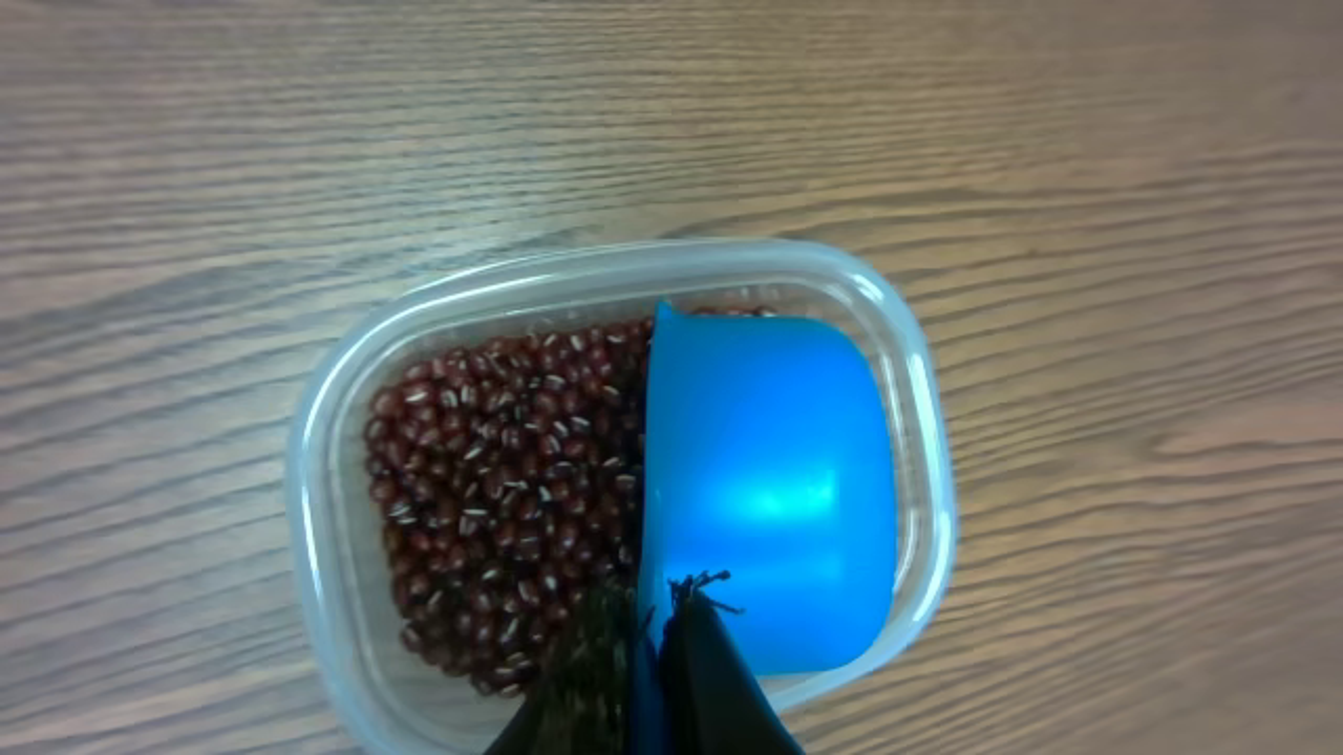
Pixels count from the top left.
Across the image, toward the small blue scoop at (766,454), which way does the bowl at (412,712) need to go? Left or right?
Right
With the small blue scoop at (766,454) as the fixed target, is the bowl at (412,712) moved down or up in the image?
Up
